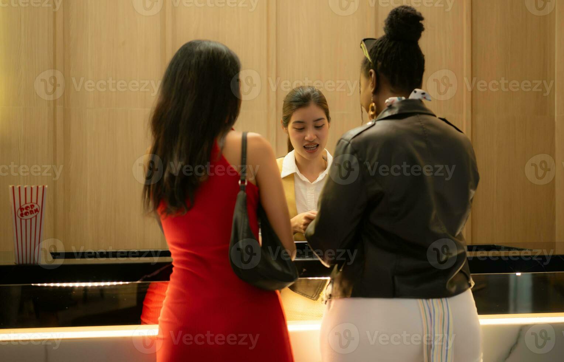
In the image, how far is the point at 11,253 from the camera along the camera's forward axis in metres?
1.84

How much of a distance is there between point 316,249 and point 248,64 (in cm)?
307

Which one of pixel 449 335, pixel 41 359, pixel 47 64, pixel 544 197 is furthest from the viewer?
pixel 544 197

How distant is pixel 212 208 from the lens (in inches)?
49.3

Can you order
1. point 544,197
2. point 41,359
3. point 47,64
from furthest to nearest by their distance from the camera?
point 544,197 > point 47,64 > point 41,359

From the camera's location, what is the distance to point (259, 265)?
1.22 metres

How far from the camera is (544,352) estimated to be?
1.79 meters

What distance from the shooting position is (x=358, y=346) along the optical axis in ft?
4.03

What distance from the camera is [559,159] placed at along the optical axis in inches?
180

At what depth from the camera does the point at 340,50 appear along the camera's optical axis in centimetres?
423

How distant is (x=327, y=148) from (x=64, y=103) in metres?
2.15

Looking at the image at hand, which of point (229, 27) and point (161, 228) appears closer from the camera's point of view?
point (161, 228)

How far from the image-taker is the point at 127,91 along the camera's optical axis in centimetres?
400

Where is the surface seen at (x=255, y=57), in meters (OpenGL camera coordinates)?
(-0.22, 1.02, -4.15)

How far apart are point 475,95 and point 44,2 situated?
3672 millimetres

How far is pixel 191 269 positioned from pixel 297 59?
10.6ft

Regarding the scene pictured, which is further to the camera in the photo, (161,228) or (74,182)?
(74,182)

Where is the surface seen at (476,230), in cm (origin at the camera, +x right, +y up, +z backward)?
(175, -44, -450)

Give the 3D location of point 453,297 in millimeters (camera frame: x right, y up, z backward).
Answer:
(445, -301, -1299)

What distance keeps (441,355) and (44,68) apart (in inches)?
145

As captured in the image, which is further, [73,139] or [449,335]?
[73,139]

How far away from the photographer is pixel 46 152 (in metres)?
3.89

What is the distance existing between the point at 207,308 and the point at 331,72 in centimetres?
330
